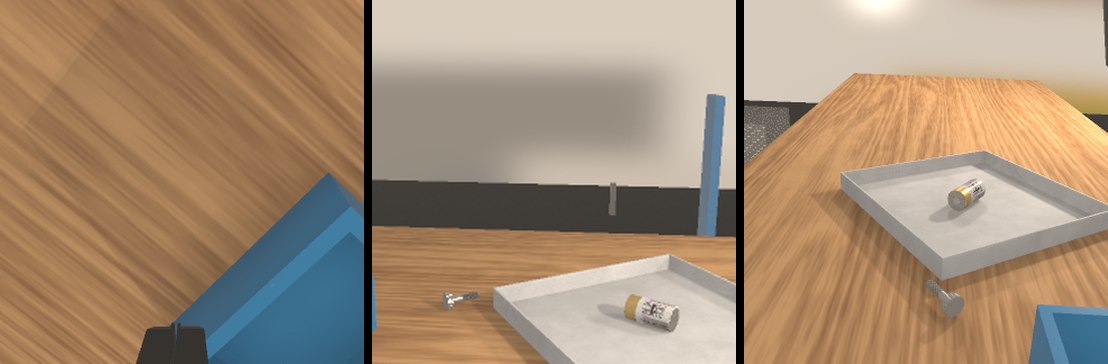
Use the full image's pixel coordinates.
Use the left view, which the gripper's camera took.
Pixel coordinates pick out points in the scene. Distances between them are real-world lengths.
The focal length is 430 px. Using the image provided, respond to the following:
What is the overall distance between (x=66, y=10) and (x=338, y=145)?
0.510 feet

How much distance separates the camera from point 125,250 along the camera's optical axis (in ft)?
0.838

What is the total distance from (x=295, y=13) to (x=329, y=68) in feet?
0.103

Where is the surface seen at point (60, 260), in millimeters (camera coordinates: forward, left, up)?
(264, 72, -47)

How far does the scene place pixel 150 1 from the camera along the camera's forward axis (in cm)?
21.6

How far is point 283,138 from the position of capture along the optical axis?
0.730 feet

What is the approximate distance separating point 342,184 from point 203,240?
0.083 m

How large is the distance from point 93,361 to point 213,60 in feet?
0.656

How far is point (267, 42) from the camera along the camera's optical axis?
212 mm

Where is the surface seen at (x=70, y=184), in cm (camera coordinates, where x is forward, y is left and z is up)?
(25.0, 6.3, -0.1)

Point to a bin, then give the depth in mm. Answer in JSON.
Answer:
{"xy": [336, 296], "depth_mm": 238}

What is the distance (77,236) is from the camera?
258mm

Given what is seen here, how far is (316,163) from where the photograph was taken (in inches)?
8.79

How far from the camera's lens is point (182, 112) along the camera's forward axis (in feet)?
0.749

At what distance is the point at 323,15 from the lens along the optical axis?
20.4cm
